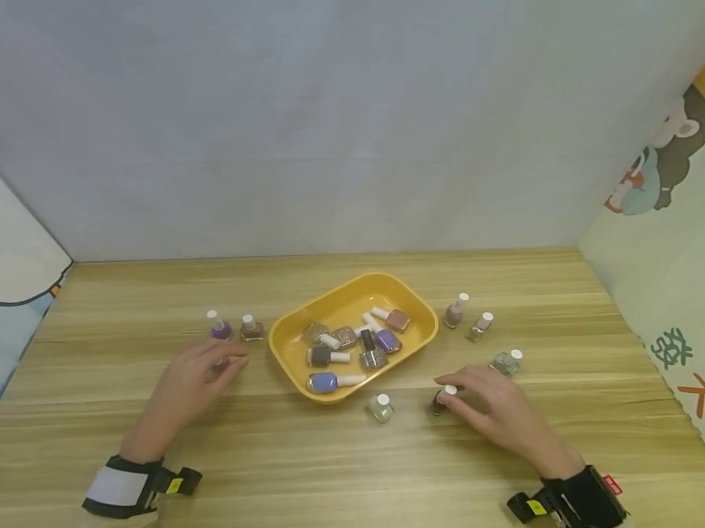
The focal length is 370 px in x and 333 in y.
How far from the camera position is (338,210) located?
667mm

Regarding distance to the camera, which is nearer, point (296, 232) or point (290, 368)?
point (290, 368)

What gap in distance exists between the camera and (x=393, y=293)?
25.44 inches

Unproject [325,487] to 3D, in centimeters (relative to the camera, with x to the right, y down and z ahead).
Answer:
(-3.6, 32.0, 47.8)

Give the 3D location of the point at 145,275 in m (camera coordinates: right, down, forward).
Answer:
(-0.388, 0.023, 0.679)

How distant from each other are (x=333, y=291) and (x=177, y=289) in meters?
0.280

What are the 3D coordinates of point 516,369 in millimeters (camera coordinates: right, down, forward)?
(242, 174, 570)

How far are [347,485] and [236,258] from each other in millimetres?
466

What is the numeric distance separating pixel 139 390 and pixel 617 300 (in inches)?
31.38

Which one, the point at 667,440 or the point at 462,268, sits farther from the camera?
the point at 462,268

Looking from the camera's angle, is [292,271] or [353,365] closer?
[353,365]

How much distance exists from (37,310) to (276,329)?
435 millimetres

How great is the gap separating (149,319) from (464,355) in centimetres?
52.1

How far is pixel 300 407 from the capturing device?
0.545m

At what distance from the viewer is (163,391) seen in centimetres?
41.3

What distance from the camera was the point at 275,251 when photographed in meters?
0.723

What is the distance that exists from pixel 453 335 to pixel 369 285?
167 millimetres

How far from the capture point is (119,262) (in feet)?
2.307

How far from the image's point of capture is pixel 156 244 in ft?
2.218

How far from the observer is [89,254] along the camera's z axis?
0.685 metres

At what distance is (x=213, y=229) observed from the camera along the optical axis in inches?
26.03
